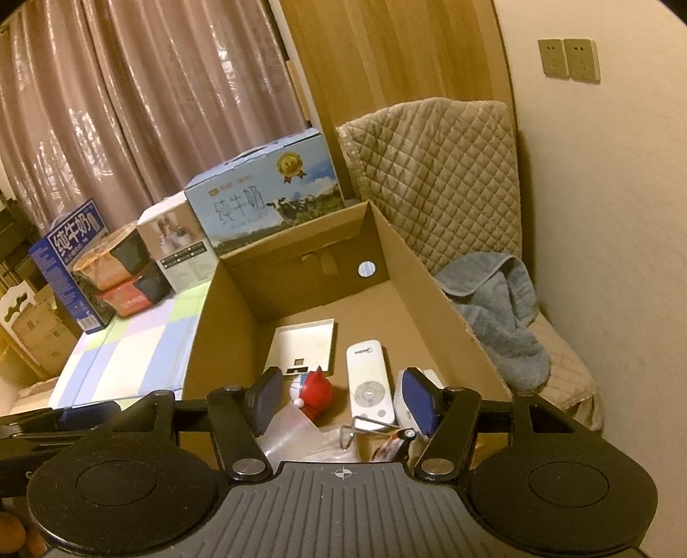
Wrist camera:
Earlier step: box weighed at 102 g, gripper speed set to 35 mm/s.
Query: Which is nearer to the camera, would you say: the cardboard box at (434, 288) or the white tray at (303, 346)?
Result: the cardboard box
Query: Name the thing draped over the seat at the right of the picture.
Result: A grey towel
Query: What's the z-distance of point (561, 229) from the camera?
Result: 66 cm
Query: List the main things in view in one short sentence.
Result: A black gripper, an open cardboard box holding small items, several packages on a table, a quilted chair with a grey towel, and curtains are in view.
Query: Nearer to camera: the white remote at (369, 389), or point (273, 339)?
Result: the white remote at (369, 389)
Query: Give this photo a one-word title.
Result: Unpacking
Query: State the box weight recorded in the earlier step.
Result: 102 g
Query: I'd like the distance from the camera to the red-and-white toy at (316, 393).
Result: 31 cm
